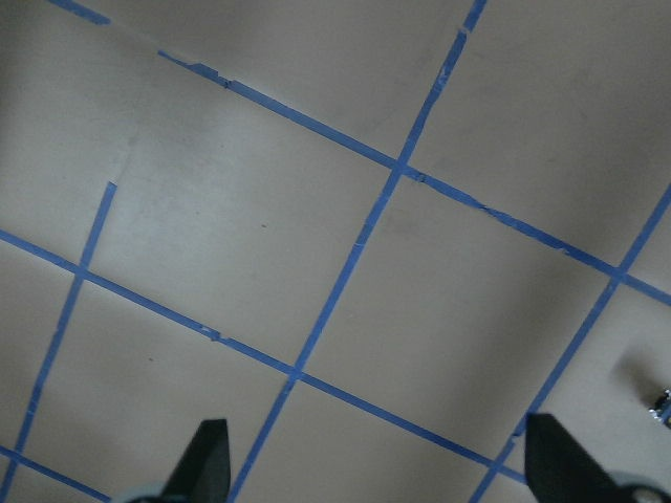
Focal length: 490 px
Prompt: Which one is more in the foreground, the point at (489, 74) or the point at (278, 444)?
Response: point at (489, 74)

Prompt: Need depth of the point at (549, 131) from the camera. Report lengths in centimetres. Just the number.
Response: 45.0

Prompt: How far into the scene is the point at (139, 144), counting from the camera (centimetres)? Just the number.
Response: 47.7

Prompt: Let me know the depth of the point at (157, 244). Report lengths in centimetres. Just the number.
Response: 49.7

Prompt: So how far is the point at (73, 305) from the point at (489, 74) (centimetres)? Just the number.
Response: 47.7

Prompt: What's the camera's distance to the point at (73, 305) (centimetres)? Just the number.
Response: 51.7

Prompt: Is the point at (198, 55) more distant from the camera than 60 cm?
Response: No.

